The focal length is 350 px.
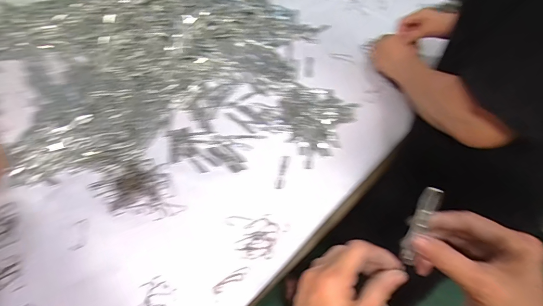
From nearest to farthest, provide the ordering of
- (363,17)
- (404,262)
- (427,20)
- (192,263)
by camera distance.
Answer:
(404,262) → (192,263) → (427,20) → (363,17)

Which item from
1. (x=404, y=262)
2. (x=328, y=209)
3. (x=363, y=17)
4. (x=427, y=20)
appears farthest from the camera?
(x=363, y=17)

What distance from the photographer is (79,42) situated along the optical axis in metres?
0.694

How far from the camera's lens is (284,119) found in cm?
63.6

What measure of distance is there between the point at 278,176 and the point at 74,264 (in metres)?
0.309

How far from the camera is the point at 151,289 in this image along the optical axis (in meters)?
0.441

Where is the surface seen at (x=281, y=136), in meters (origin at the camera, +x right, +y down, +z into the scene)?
(0.017, -0.030, 0.616)

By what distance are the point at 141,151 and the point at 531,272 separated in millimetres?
512

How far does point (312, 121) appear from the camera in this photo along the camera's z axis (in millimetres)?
631

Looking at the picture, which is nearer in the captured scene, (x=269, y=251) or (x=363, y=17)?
(x=269, y=251)

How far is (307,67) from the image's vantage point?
742 mm

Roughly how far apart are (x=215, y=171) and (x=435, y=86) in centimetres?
34.5

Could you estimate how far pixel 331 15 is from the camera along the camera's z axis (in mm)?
884

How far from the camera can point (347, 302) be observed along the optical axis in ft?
0.859

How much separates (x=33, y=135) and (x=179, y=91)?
0.805 feet

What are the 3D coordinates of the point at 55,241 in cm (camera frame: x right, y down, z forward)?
(-29.2, 11.9, 46.7)

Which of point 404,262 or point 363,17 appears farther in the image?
point 363,17

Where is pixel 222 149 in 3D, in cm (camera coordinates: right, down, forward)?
(-8.3, -0.6, 58.3)

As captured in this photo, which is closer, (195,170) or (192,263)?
(192,263)

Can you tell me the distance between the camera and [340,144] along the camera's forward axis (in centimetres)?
61.0

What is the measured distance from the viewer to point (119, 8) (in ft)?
2.368

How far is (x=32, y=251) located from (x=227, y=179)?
0.908 feet

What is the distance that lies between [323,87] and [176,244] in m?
0.419
